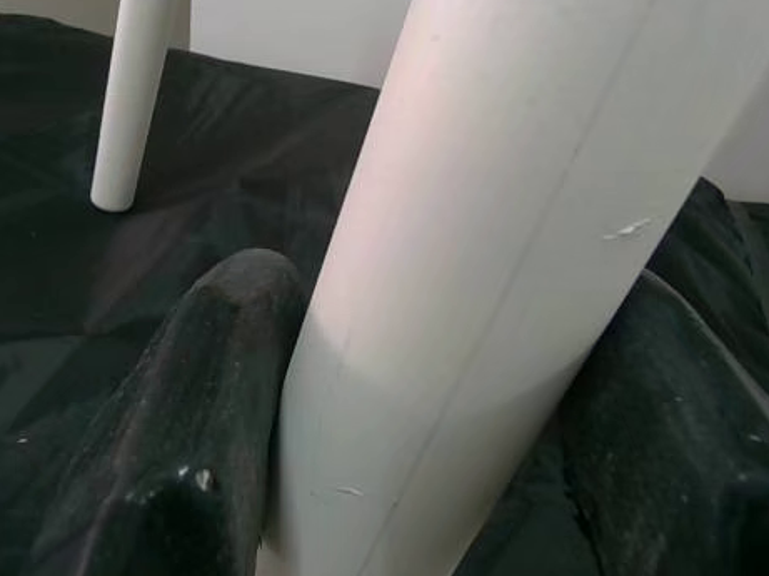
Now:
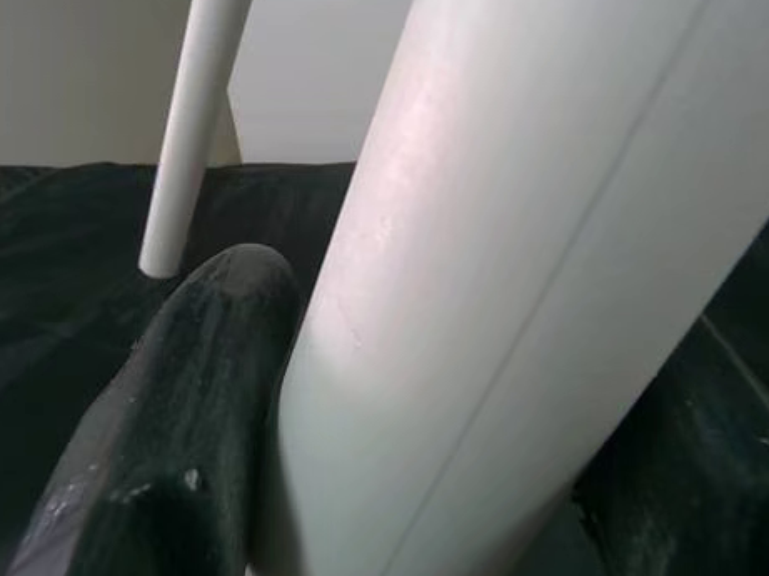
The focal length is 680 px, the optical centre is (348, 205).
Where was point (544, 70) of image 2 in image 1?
out of view
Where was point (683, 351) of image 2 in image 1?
on the gripper
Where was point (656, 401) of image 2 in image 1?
on the gripper
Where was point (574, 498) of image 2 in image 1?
on the gripper
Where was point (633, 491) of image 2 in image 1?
on the gripper
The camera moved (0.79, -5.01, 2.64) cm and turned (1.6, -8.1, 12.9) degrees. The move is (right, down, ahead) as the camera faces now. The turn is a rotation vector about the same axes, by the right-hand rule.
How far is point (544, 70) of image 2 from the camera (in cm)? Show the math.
In image 1: out of view, so can't triangulate
Depth: about 5.4 cm
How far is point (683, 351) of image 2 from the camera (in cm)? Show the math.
In image 1: it moves with the camera, so can't triangulate
Depth: about 6.3 cm
